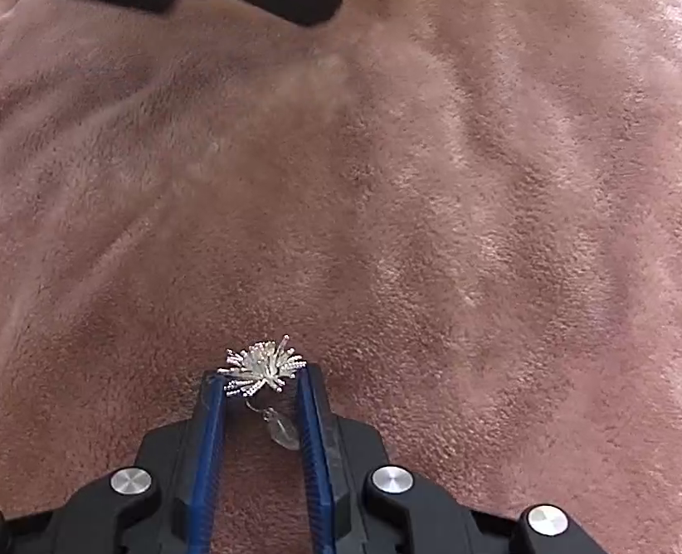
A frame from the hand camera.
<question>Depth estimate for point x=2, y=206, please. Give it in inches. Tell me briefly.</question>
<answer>The distance between the lens and point x=2, y=206 is 6 inches.</answer>
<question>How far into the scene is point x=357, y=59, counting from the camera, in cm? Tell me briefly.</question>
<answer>Point x=357, y=59 has a depth from the camera of 16 centimetres.</answer>
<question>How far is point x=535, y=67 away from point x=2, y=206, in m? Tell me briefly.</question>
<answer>The segment joining point x=535, y=67 and point x=2, y=206 has a length of 0.19 metres.</answer>
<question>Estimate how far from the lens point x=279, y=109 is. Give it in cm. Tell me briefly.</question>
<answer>From the viewpoint of this photo, point x=279, y=109 is 15 centimetres away.</answer>
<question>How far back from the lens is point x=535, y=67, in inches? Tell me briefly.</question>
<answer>Relative to the camera, point x=535, y=67 sits at a depth of 6 inches.</answer>
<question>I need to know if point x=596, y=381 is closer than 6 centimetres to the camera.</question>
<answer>no</answer>
